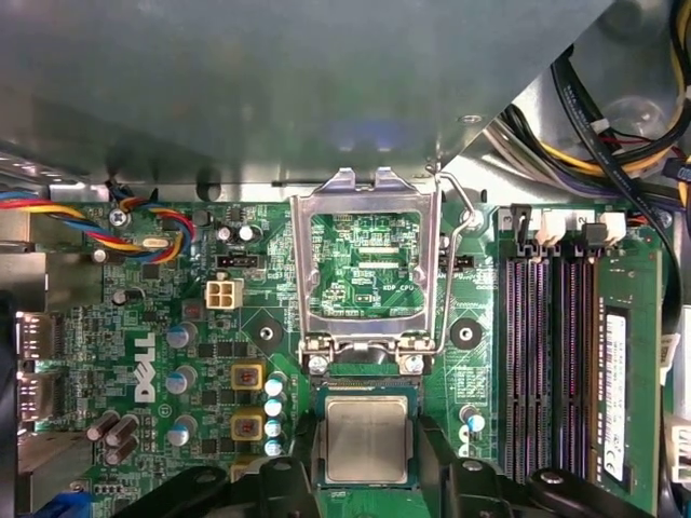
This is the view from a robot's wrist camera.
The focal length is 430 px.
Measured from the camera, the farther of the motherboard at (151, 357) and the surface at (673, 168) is the motherboard at (151, 357).
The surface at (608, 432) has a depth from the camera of 0.145 m.
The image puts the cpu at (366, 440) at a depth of 0.156 m.
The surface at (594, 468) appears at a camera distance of 0.154 m.
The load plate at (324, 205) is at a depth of 0.139 m.
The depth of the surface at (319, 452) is 0.146 m.
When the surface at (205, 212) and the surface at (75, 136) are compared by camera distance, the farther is the surface at (205, 212).
